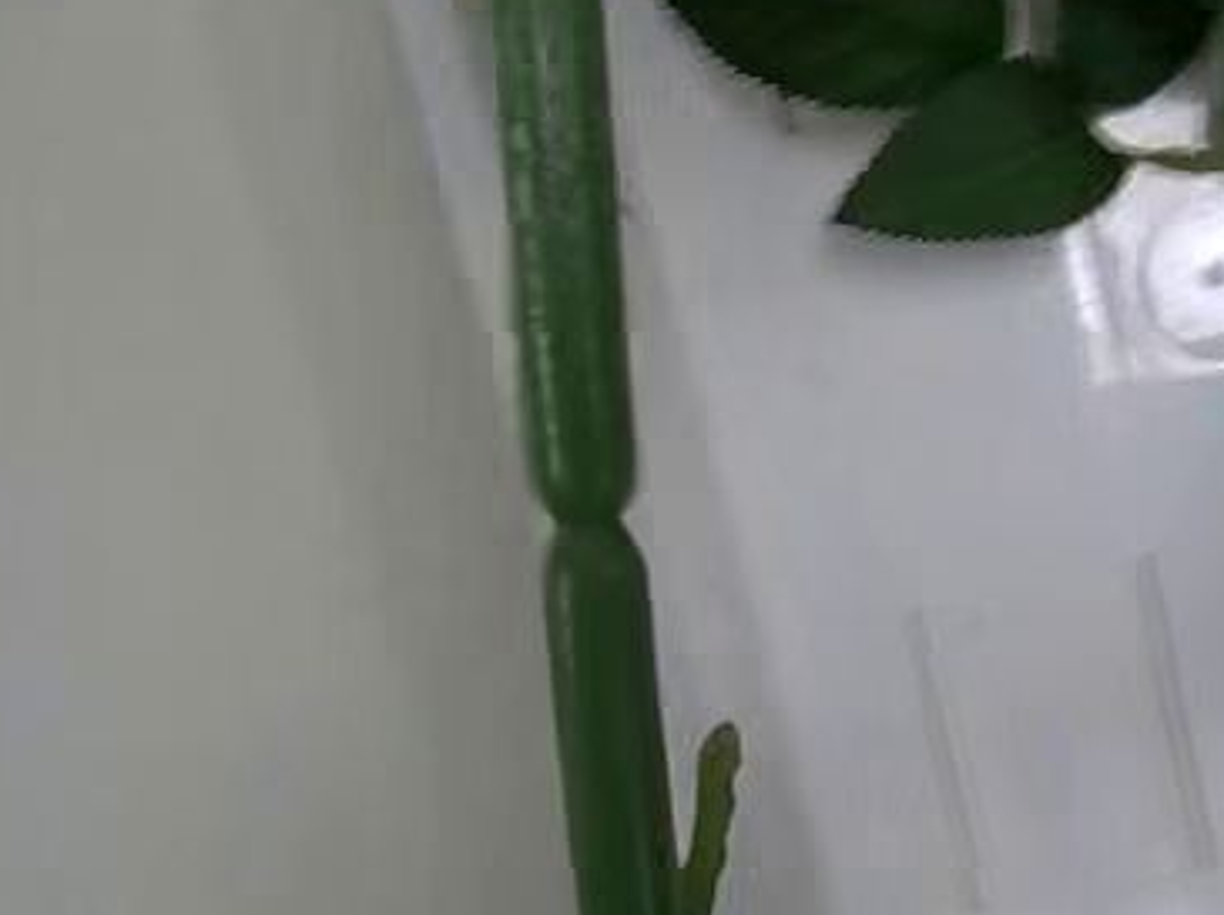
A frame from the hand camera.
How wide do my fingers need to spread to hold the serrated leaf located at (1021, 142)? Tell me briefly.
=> My estimate is 41 millimeters.
